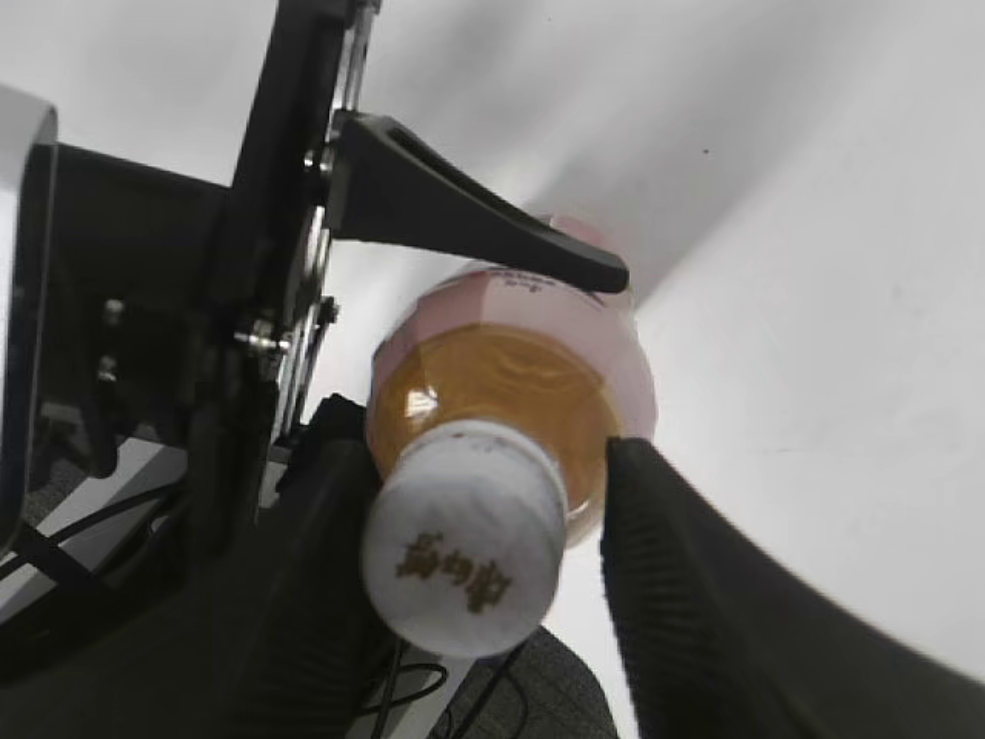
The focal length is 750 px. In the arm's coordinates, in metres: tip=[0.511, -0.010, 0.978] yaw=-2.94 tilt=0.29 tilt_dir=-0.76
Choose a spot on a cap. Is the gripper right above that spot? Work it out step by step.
Cap: at (460, 542)
Where the gripper would land: (488, 499)
Offset right in the picture ≈ 0.000 m
Offset up in the picture ≈ 0.005 m (measured parallel to the ground, though from here the point appears below the landing spot)
Picture right, in the arm's axes = (cos(yaw), sin(yaw)) = (cos(-2.94), sin(-2.94)) = (-0.980, -0.200)
Picture up, in the arm's axes = (-sin(yaw), cos(yaw)) = (0.200, -0.980)
Move = offset right × picture right + offset up × picture up = 0.000 × (-0.980, -0.200) + 0.005 × (0.200, -0.980) = (0.001, -0.005) m
Goal = tip + move = (0.511, -0.010) + (0.001, -0.005) = (0.512, -0.015) m
Distance to move = √(0.001² + (-0.005)²) = 0.005 m
Lined up (within 0.02 m)? 0.005 < 0.02, so yes
